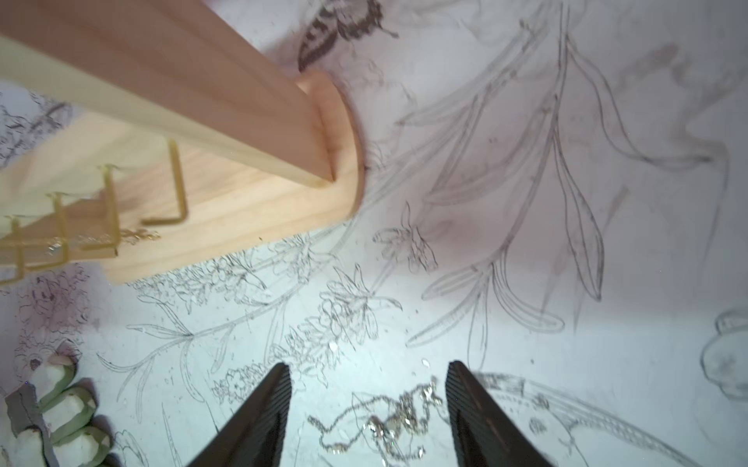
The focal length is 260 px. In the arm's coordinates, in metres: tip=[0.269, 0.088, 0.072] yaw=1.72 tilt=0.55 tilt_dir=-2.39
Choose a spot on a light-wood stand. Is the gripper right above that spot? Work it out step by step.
Light-wood stand: at (209, 122)
Spot straight below the gripper: (405, 317)
Error right in the image ≈ -0.041 m
Error up in the image ≈ 0.080 m
Image right, in the arm's axes = (cos(yaw), sin(yaw)) = (cos(1.72), sin(1.72)) = (-0.149, 0.989)
Image up, in the arm's axes = (-sin(yaw), cos(yaw)) = (-0.989, -0.149)
Move = error right * image right + error up * image up = -0.041 * (-0.149, 0.989) + 0.080 * (-0.989, -0.149) = (-0.073, -0.052) m
Goal = tip + move = (0.269, 0.088) + (-0.073, -0.052) = (0.196, 0.036) m
Length of the move = sqrt((-0.073)^2 + (-0.052)^2) = 0.090 m
Lined up (within 0.02 m)? 0.090 >= 0.02, so no
